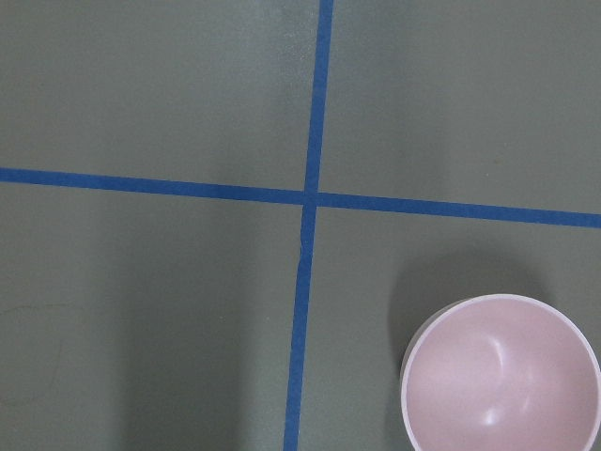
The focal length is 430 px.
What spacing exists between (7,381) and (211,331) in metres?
0.15

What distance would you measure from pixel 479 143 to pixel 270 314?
0.20 meters

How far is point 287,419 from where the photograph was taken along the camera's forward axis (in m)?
0.31

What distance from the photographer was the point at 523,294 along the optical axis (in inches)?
12.65

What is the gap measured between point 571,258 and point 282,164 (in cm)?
22.7

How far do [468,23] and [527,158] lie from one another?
0.11 metres

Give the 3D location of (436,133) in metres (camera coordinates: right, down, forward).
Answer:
(0.101, -0.067, 0.322)

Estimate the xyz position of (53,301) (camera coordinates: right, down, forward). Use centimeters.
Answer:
(-17.7, 5.5, 31.0)

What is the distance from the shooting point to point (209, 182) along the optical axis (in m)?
0.32

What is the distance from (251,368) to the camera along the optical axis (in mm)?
312

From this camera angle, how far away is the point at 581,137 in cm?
32.6

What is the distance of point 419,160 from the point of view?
32.1cm

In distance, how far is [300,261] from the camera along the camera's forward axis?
31.6cm

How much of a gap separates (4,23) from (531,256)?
0.42 metres

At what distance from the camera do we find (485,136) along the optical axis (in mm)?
323

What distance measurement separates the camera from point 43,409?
30.7 centimetres

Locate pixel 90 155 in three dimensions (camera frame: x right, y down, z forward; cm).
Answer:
(-15.3, -5.0, 31.4)

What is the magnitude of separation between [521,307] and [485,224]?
0.07 metres
